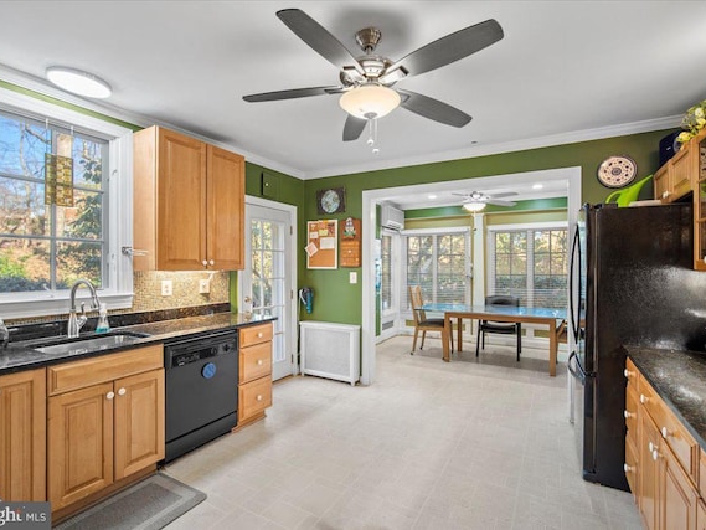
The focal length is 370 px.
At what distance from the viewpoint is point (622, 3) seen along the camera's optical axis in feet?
5.05

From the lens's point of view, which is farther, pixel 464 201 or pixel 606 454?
pixel 464 201

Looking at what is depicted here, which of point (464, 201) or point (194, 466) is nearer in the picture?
point (194, 466)

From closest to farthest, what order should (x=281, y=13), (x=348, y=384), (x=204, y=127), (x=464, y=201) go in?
(x=281, y=13), (x=204, y=127), (x=348, y=384), (x=464, y=201)

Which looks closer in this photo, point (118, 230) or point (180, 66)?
point (180, 66)

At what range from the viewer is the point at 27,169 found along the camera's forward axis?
2.34m

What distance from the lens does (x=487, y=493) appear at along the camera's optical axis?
6.93ft

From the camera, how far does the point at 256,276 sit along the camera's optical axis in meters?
3.86

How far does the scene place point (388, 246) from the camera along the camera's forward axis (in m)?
6.70

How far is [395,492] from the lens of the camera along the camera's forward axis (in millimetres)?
2135

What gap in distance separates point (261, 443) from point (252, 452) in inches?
5.2

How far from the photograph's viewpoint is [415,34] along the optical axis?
70.4 inches

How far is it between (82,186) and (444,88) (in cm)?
257

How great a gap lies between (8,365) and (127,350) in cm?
52

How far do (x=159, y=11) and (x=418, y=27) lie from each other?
3.89 ft

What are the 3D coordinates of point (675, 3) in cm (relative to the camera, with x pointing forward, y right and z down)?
(153, 139, -112)

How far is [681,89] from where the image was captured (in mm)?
2292

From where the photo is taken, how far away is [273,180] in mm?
4052

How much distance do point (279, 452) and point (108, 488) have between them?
100cm

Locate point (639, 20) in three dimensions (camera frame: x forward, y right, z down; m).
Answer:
(1.65, 1.32, -1.13)

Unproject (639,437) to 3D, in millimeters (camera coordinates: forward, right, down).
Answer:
(1780, 1428, 858)

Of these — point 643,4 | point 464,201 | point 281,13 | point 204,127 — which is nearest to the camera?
point 281,13

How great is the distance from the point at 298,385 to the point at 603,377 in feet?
9.44
